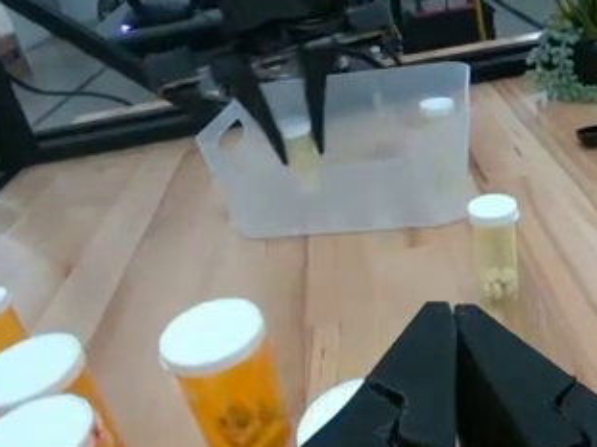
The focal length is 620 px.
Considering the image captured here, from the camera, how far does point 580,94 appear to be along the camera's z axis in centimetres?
59.3

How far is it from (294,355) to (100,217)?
0.298 meters

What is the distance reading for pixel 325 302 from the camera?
15.45 inches

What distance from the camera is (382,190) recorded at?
43.6cm

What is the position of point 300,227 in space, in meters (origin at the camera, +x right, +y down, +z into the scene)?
(0.003, 0.003, 0.469)

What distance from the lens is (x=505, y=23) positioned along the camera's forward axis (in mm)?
3560

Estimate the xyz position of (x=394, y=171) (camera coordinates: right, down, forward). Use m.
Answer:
(0.068, -0.036, 0.427)

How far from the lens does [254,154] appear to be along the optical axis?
44.5cm

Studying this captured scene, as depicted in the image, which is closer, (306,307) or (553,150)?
(306,307)

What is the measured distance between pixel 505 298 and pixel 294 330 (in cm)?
12.6

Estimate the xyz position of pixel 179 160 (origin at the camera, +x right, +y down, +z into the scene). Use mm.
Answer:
(-120, -66, 672)

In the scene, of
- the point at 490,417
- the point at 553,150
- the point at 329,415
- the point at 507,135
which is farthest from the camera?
the point at 507,135

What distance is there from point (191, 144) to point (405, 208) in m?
0.337

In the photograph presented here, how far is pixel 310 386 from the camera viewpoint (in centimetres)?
32.9

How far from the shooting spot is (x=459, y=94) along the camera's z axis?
479 mm

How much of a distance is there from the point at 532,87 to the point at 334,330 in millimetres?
421

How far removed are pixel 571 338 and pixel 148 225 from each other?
36.4 centimetres

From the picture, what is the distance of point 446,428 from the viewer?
0.063 m

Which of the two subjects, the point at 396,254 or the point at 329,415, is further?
the point at 396,254

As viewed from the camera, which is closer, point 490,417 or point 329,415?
point 490,417

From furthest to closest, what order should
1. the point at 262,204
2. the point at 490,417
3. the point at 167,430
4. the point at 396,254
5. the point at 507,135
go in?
the point at 507,135
the point at 262,204
the point at 396,254
the point at 167,430
the point at 490,417

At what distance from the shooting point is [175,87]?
0.483 metres
